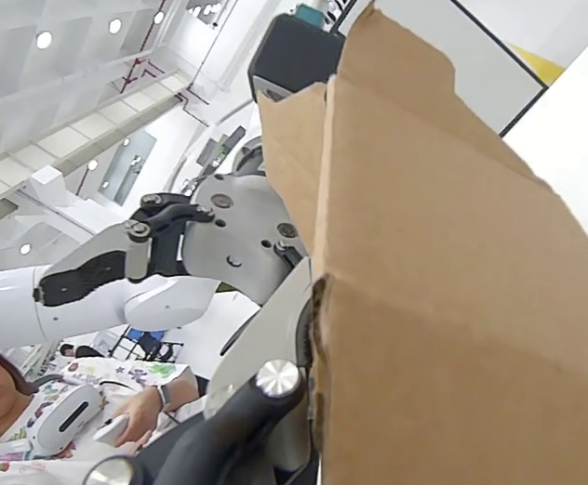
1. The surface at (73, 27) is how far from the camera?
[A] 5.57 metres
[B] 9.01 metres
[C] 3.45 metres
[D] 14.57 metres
[A] 5.57 metres
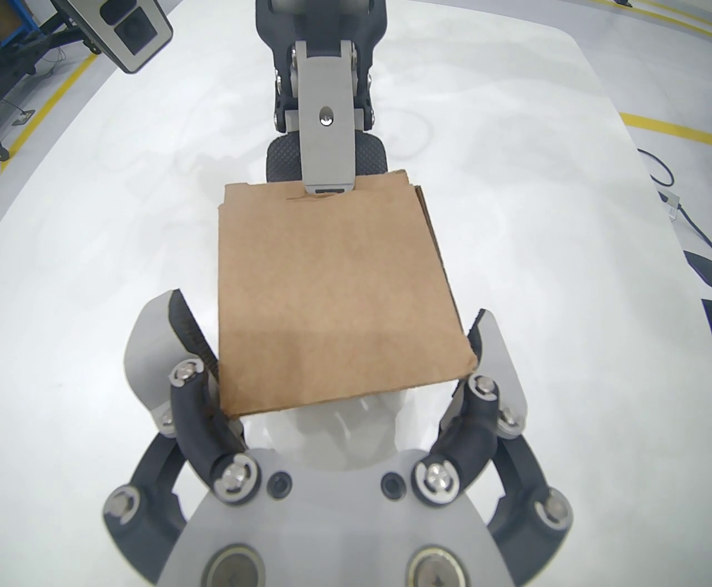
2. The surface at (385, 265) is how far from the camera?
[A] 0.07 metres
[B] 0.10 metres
[B] 0.10 metres
